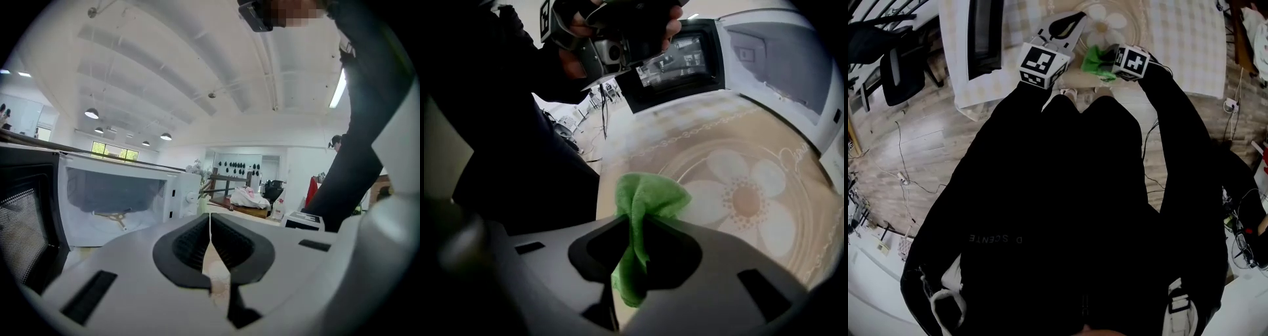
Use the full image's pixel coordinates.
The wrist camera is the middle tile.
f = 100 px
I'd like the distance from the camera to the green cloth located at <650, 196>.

4.4 inches

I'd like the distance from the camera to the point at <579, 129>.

147.6 inches

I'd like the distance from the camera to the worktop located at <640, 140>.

9.5 inches

